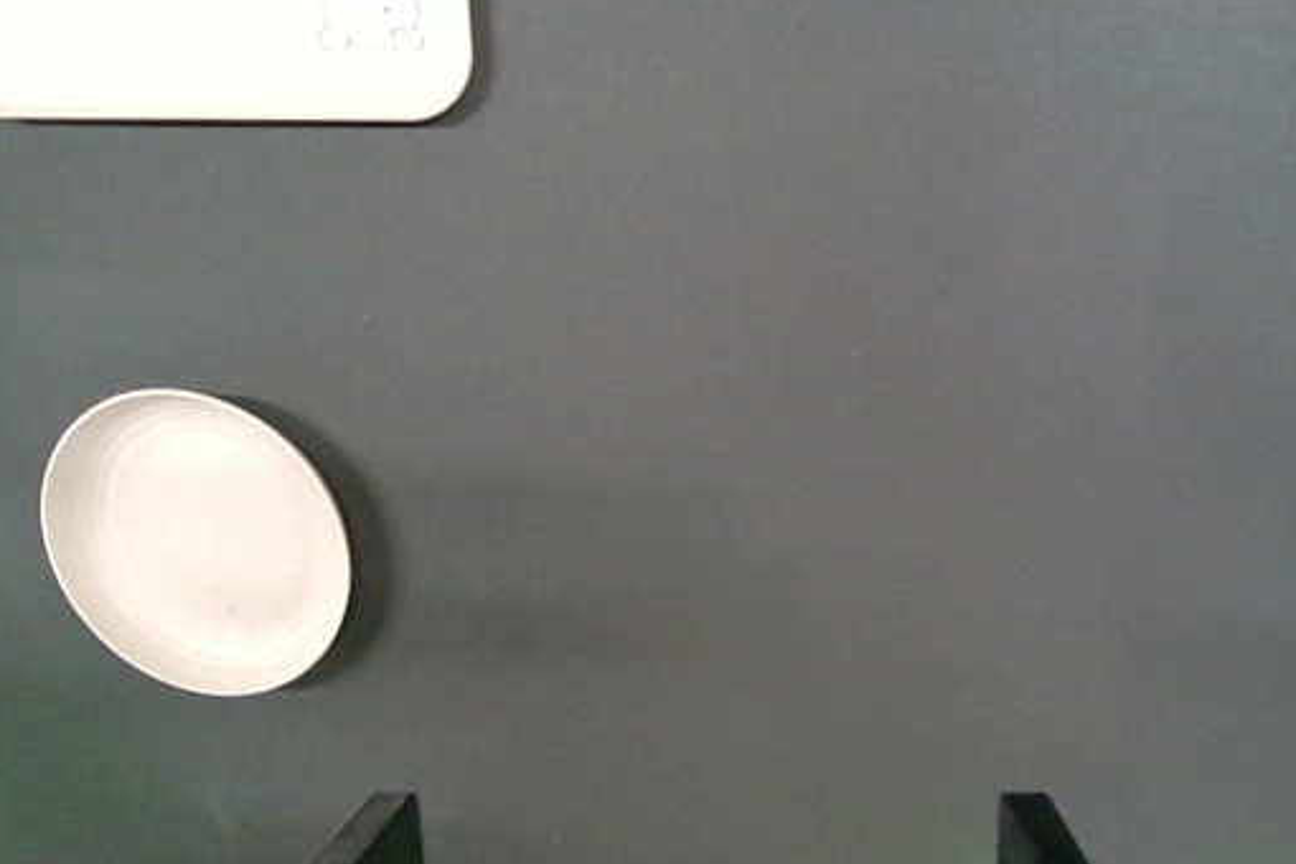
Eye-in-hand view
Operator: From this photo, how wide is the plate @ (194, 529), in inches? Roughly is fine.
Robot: about 8 in
